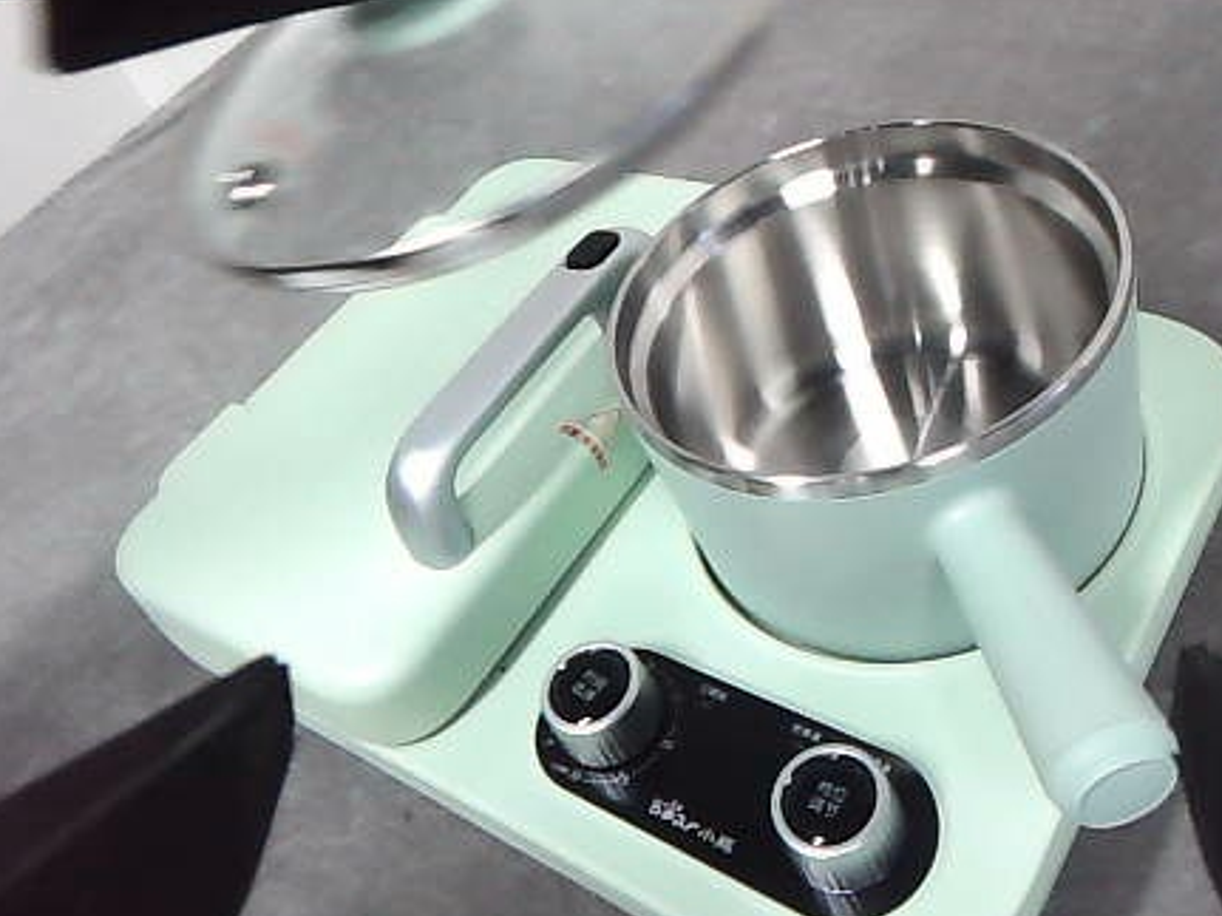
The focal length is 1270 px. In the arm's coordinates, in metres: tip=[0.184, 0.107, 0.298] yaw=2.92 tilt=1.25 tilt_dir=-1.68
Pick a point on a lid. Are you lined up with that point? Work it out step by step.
Lid: at (307, 134)
Spot straight below the gripper: below the image
Offset right in the image ≈ -0.122 m
Offset up in the image ≈ 0.212 m
Image right, in the arm's axes = (cos(yaw), sin(yaw)) = (cos(2.92), sin(2.92)) = (-0.976, 0.220)
Image up, in the arm's axes = (-sin(yaw), cos(yaw)) = (-0.220, -0.976)
Move = offset right * image right + offset up * image up = -0.122 * (-0.976, 0.220) + 0.212 * (-0.220, -0.976) = (0.072, -0.234) m
Target = tip + move = (0.184, 0.107) + (0.072, -0.234) = (0.256, -0.127) m
Length of the move = sqrt(0.072^2 + (-0.234)^2) = 0.245 m
Lined up (within 0.02 m)? 0.245 >= 0.02, so no
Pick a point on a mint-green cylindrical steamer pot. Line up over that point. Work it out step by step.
Mint-green cylindrical steamer pot: at (874, 341)
Spot straight below the gripper: below the image
Offset right in the image ≈ -0.008 m
Offset up in the image ≈ 0.271 m
Image right, in the arm's axes = (cos(yaw), sin(yaw)) = (cos(2.92), sin(2.92)) = (-0.976, 0.220)
Image up, in the arm's axes = (-sin(yaw), cos(yaw)) = (-0.220, -0.976)
Move = offset right * image right + offset up * image up = -0.008 * (-0.976, 0.220) + 0.271 * (-0.220, -0.976) = (-0.052, -0.266) m
Target = tip + move = (0.184, 0.107) + (-0.052, -0.266) = (0.132, -0.159) m
Length of the move = sqrt((-0.052)^2 + (-0.266)^2) = 0.271 m
Already lined up (within 0.02 m)? 0.271 >= 0.02, so no
